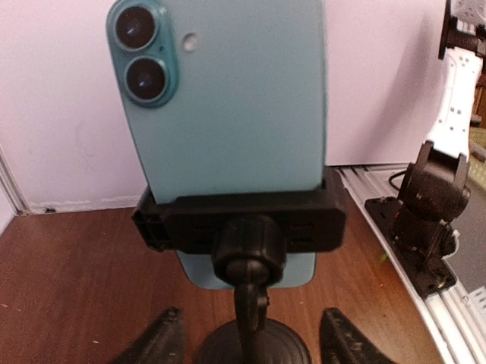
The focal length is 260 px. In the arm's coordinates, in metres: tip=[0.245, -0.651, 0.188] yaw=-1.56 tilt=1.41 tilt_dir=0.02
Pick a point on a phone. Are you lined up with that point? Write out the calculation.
Phone: at (222, 77)
Going straight down, the gripper lands at: (252, 321)
Gap right in the image ≈ -0.006 m
Gap up in the image ≈ 0.031 m
Image right, in the arm's axes = (cos(yaw), sin(yaw)) = (cos(-1.56), sin(-1.56)) = (0.011, -1.000)
Image up, in the arm's axes = (-sin(yaw), cos(yaw)) = (1.000, 0.011)
Move = gap right * image right + gap up * image up = -0.006 * (0.011, -1.000) + 0.031 * (1.000, 0.011) = (0.031, 0.006) m
New position = tip + move = (0.245, -0.651) + (0.031, 0.006) = (0.276, -0.645) m
Length of the move = sqrt(0.031^2 + 0.006^2) = 0.032 m
Lined up (within 0.02 m)? 0.032 >= 0.02, so no
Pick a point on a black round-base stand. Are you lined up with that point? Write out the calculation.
Black round-base stand: at (279, 345)
Going straight down, the gripper lands at: (252, 321)
Gap right in the image ≈ 0.021 m
Gap up in the image ≈ 0.051 m (measured parallel to the ground, though from here the point appears below the landing spot)
Image right, in the arm's axes = (cos(yaw), sin(yaw)) = (cos(-1.56), sin(-1.56)) = (0.011, -1.000)
Image up, in the arm's axes = (-sin(yaw), cos(yaw)) = (1.000, 0.011)
Move = gap right * image right + gap up * image up = 0.021 * (0.011, -1.000) + 0.051 * (1.000, 0.011) = (0.051, -0.020) m
New position = tip + move = (0.245, -0.651) + (0.051, -0.020) = (0.296, -0.671) m
Length of the move = sqrt(0.051^2 + (-0.020)^2) = 0.055 m
Lined up (within 0.02 m)? 0.055 >= 0.02, so no
